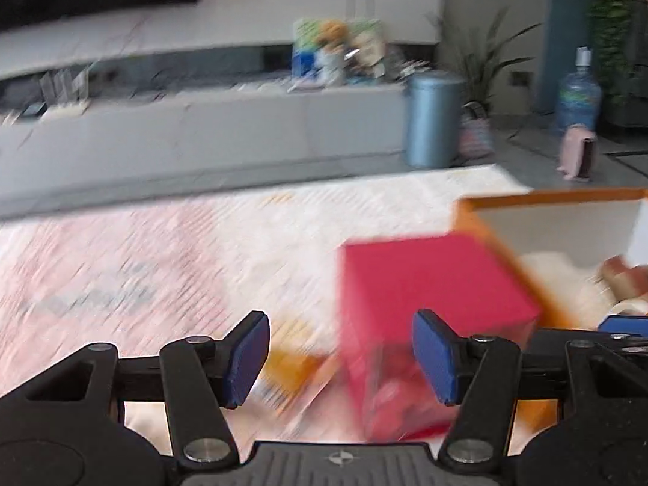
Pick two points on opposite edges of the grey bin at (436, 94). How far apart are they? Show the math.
Real span ~ 21.5 cm
Edges: (407, 119), (460, 120)
Span in pixels = sqrt((460 - 407)**2 + (120 - 119)**2) = 53 px
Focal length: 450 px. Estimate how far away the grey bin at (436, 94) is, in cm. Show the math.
Depth = focal length * real span / span in pixels = 450 * 21.5 / 53 = 182.5 cm
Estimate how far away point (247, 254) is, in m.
0.519
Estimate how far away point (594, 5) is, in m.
2.177
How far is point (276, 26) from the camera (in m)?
1.808
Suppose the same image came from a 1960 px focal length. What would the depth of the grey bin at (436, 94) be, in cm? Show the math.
Depth = focal length * real span / span in pixels = 1960 * 21.5 / 53 = 795.1 cm
